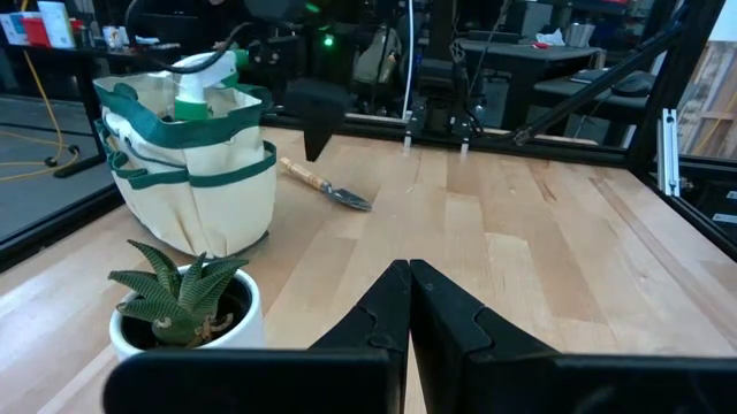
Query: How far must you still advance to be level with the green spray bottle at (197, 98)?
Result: ~214 millimetres.
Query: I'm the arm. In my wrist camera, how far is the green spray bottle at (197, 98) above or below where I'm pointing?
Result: Up: 39 millimetres.
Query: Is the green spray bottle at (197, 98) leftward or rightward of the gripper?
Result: Left.
